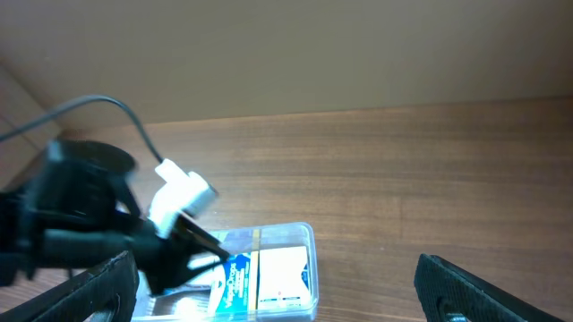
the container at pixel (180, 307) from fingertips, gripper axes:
16.7 cm to the left; 33.4 cm down; 24.8 cm forward.
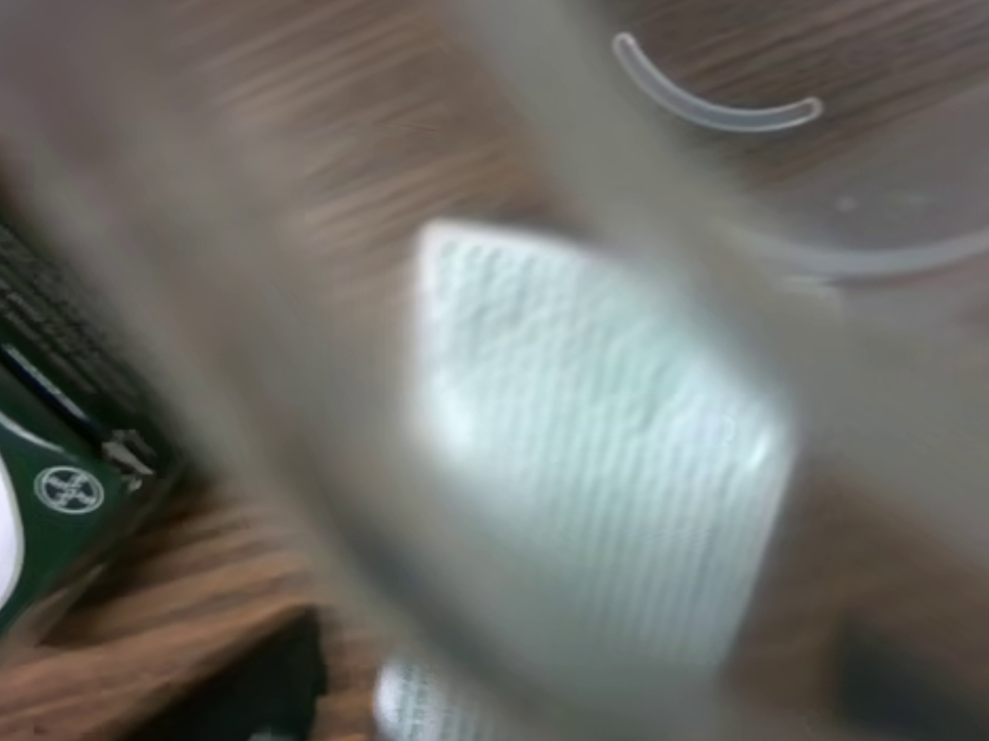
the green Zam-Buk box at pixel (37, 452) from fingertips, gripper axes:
6.9 cm to the left; 2.4 cm up; 0.4 cm forward.
